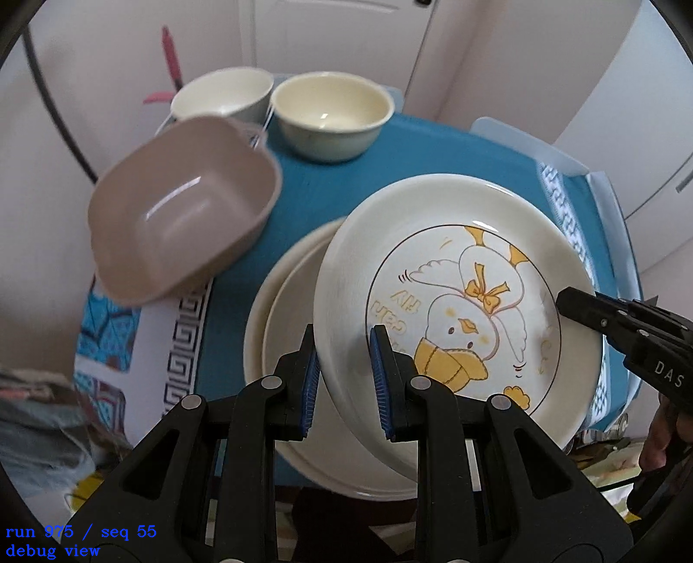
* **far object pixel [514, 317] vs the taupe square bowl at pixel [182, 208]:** The taupe square bowl at pixel [182, 208]
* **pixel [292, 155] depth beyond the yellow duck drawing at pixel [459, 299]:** 12.0 centimetres
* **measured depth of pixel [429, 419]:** 5.9 centimetres
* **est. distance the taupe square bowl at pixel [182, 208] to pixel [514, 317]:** 31.0 centimetres
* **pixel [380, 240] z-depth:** 14.9 centimetres
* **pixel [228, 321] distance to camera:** 19.8 centimetres
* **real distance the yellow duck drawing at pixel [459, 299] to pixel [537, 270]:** 7.0 centimetres
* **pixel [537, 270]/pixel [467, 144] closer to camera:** Pixel [537, 270]
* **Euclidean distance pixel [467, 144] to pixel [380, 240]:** 26.4 centimetres
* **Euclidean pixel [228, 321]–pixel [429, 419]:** 18.2 centimetres
